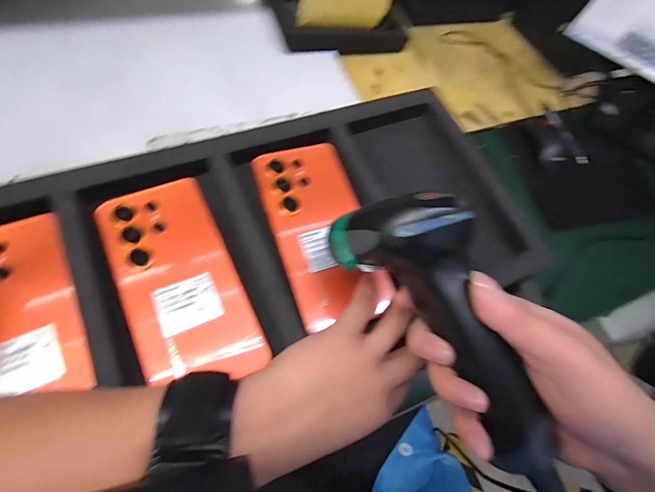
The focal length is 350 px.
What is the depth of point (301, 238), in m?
0.29
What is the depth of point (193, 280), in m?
0.25
